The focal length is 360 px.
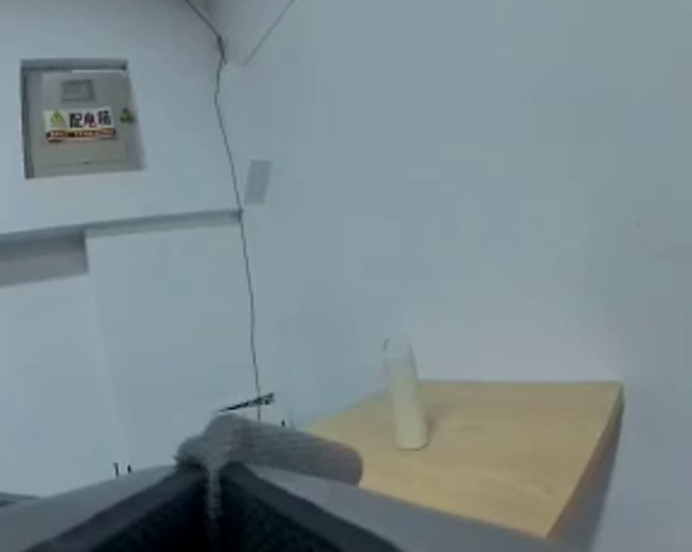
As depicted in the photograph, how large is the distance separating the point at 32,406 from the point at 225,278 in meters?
0.89

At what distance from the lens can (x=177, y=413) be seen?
46.17 inches

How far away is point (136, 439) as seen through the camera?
1.05 m

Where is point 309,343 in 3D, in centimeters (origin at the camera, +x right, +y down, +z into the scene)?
(-13.6, 26.8, 144.6)

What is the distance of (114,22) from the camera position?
122.3 cm

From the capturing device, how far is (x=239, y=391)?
4.460 feet

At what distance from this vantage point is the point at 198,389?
1.25m

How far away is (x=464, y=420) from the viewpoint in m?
0.74

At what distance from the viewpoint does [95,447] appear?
1.00m

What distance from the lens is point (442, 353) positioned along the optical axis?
3.419 ft

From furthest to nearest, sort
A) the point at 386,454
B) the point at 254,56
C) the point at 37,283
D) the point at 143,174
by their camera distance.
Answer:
the point at 254,56 → the point at 143,174 → the point at 37,283 → the point at 386,454

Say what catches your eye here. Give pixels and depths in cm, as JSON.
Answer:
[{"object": "container", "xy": [403, 398], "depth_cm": 65.7}, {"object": "cloth", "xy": [266, 451], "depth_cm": 10.6}]

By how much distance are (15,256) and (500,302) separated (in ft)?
5.00

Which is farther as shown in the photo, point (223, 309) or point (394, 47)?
point (223, 309)

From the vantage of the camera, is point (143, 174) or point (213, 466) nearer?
point (213, 466)

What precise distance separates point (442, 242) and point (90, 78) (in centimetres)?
147.6

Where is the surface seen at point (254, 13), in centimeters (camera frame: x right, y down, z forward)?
(-31.3, -113.0, 134.4)

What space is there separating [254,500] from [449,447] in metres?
0.64
